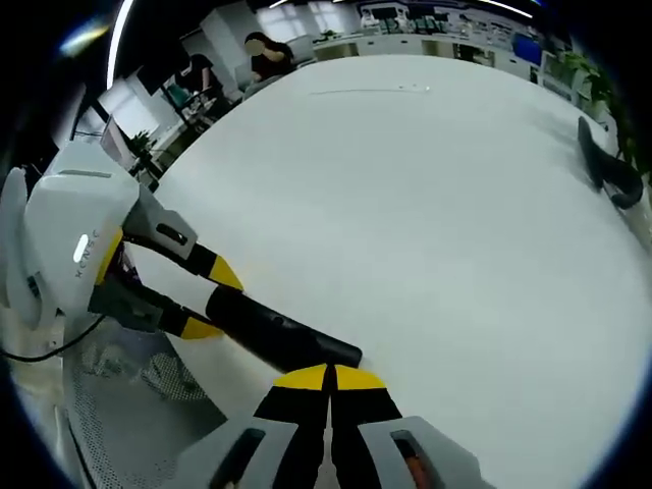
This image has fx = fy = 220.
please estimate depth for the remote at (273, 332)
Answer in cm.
roughly 15.6 cm
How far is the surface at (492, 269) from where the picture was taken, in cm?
roughly 13.6 cm
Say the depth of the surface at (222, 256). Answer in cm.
roughly 23.2 cm
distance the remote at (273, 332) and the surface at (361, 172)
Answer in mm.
roughly 187 mm
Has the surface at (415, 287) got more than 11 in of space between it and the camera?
no
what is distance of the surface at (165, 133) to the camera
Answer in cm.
roughly 164.2 cm
